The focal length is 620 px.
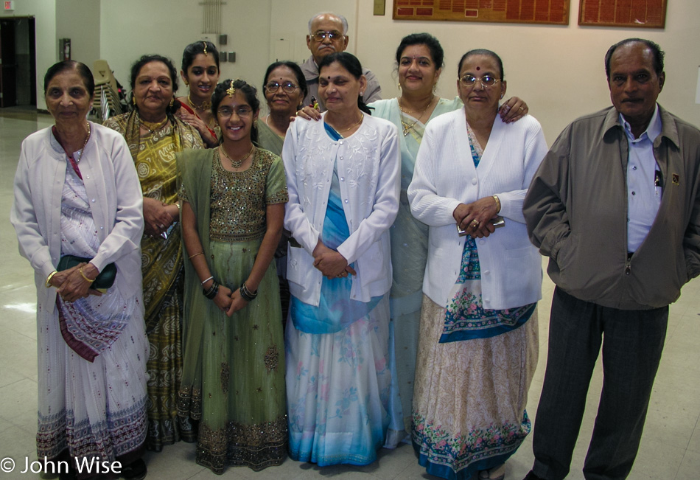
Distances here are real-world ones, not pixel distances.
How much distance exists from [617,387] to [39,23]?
15108 millimetres

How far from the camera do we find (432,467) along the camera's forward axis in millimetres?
2520

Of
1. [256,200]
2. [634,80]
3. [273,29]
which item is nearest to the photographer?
[634,80]

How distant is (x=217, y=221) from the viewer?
2.49 meters

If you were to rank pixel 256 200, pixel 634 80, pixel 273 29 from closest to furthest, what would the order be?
1. pixel 634 80
2. pixel 256 200
3. pixel 273 29

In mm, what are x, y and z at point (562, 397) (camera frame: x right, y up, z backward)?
(800, -590, -2322)

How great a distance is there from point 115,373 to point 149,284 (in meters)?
0.40

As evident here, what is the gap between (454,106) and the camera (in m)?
2.81

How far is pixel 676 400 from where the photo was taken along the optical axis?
3.36 metres

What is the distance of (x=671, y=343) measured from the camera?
4.10m

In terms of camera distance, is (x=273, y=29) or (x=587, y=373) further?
(x=273, y=29)

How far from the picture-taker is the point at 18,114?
49.0ft

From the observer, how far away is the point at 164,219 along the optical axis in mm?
2574

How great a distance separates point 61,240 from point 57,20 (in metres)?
13.0

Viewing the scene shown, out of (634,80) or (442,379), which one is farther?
(442,379)

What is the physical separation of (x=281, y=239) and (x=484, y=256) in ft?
2.99

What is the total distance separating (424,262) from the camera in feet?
8.94

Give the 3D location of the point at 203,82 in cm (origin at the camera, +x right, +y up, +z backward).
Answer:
(-78, 83, -326)

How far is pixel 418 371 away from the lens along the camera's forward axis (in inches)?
104

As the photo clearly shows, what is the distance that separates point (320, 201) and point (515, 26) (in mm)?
5516

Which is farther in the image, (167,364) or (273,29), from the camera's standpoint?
(273,29)

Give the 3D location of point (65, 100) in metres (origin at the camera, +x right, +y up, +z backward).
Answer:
(-1.04, 0.51, -2.25)

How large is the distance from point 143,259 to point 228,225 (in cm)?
44
